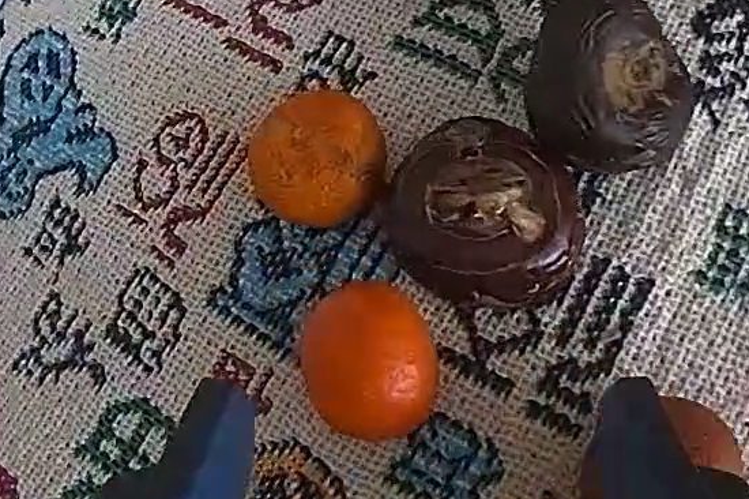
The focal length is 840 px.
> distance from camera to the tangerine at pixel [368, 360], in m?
0.162 m or so.
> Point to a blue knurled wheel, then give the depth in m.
This photo doesn't show any blue knurled wheel.
